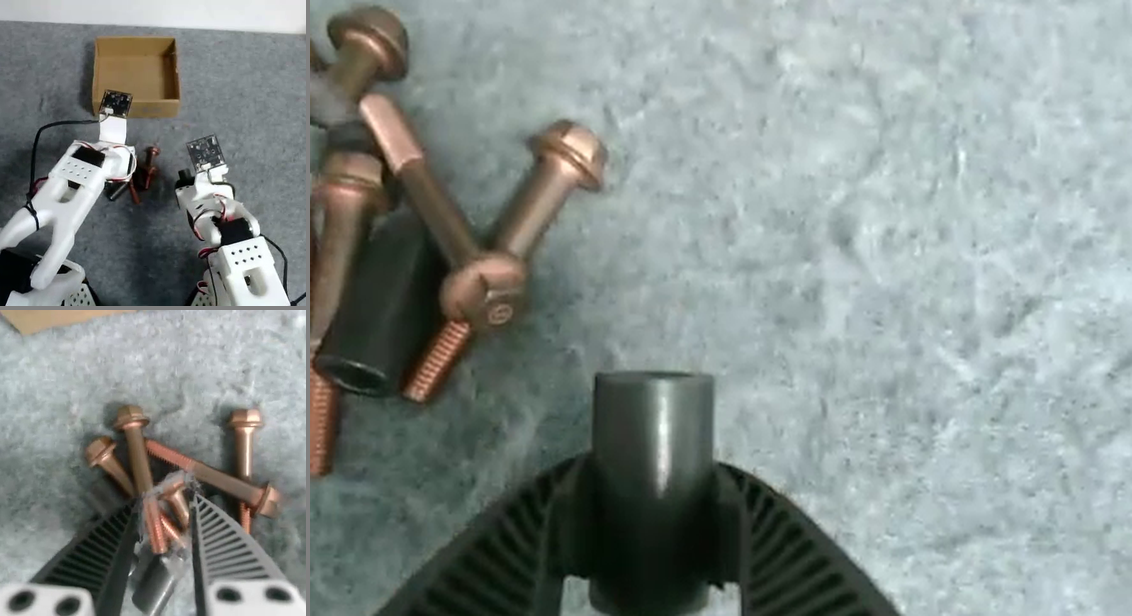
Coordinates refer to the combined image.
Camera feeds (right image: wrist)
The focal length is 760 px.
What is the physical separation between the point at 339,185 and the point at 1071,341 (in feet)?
0.578

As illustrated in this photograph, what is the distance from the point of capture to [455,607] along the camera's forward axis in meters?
0.087

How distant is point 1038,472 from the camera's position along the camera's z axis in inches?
6.93

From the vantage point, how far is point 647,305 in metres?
0.183

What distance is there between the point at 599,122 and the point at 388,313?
7.2 cm

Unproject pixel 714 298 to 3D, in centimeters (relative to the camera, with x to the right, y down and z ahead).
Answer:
(-0.1, -0.2, 18.5)

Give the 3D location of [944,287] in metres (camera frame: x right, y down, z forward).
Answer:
(0.055, -0.005, 0.190)

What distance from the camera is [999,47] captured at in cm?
21.7

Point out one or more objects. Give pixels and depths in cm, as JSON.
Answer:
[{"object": "dark sleeve", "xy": [651, 440], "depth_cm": 11.7}, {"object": "bolts", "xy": [477, 260], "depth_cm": 16.2}]

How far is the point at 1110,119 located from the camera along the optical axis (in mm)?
211

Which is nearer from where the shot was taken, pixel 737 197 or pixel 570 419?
pixel 570 419

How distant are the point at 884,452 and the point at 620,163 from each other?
0.096 meters

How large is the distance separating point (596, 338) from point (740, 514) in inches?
3.02

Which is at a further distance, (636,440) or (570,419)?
(570,419)

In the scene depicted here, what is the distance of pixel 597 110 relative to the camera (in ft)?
0.659

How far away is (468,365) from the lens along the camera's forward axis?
175 mm

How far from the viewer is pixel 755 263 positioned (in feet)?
0.619

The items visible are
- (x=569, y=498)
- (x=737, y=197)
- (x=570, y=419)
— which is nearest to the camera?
(x=569, y=498)
